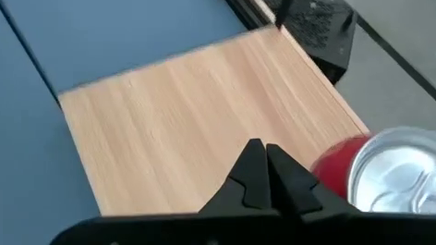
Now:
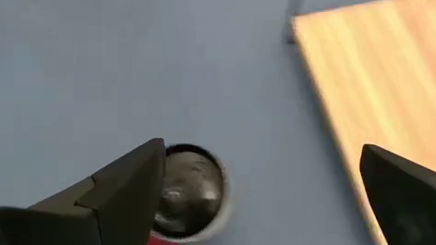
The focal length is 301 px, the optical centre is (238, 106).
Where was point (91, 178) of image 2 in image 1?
on the gripper
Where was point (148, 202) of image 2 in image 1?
on the gripper
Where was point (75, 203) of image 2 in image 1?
on the gripper
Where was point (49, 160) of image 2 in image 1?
out of view
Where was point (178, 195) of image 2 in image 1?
out of view
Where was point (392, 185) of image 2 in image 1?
on the gripper
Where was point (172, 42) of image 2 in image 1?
out of view
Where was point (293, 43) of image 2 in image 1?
hidden
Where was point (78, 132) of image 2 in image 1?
out of view
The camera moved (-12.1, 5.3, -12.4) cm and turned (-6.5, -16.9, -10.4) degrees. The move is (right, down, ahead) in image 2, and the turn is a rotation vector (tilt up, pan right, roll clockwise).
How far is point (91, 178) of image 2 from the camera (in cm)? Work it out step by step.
In image 1: it moves with the camera, so can't triangulate
Depth by eye ≈ 7.2 cm
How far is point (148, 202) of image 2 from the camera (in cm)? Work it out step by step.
In image 1: it moves with the camera, so can't triangulate
Depth by eye ≈ 8.9 cm
